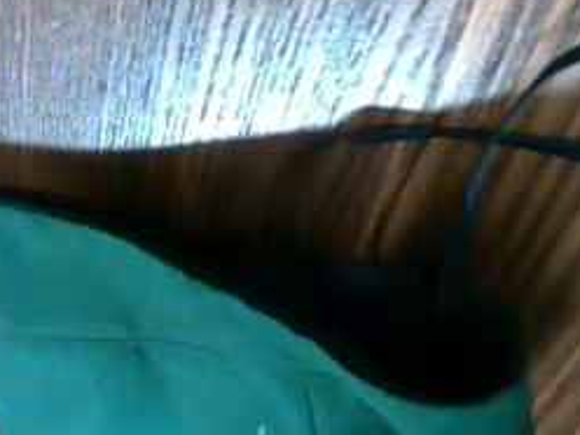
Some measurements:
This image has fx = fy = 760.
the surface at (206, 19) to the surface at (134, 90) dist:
22 millimetres
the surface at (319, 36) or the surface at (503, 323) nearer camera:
the surface at (319, 36)
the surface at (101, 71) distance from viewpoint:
133 millimetres
